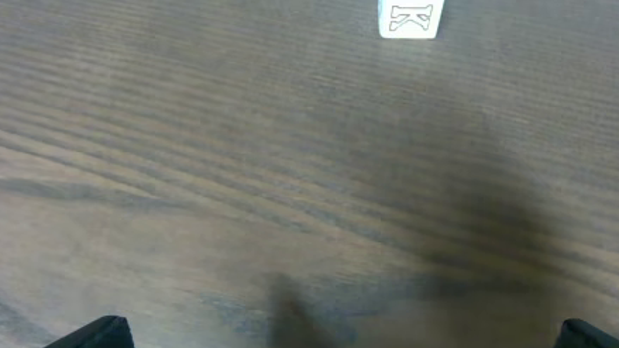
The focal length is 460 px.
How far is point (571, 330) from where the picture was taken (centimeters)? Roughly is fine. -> 8 centimeters from the camera.
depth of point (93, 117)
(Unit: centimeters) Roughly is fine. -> It's about 22 centimeters away.
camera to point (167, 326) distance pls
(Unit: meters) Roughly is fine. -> About 0.17 meters.
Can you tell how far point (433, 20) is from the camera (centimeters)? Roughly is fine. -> About 22 centimeters from the camera.
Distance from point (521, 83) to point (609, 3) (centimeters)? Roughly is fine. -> My estimate is 8 centimeters.
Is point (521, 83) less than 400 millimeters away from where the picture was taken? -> yep
